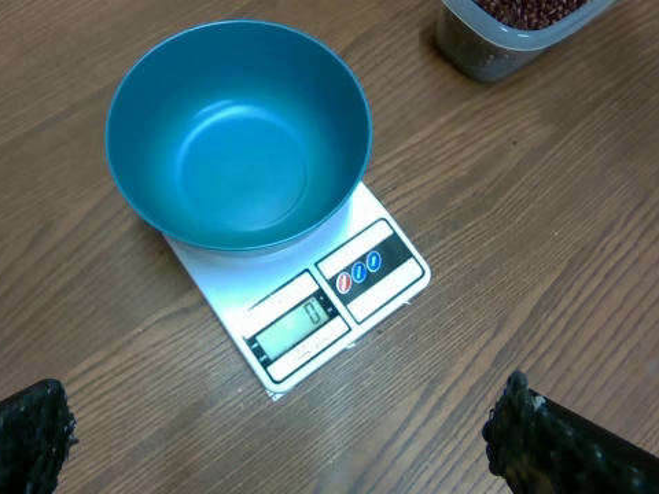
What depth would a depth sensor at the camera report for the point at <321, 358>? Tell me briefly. About 31.8 cm from the camera.
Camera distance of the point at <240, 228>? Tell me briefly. Roughly 33.0 cm.
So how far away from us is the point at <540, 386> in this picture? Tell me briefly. Close to 34.4 cm.
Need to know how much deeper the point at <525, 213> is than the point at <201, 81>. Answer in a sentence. My estimate is 6.7 cm.
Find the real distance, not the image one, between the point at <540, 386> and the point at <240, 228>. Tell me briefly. 25.1 cm
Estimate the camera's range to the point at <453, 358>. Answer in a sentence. That's 34.4 cm.
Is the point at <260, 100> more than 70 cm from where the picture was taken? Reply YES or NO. NO.
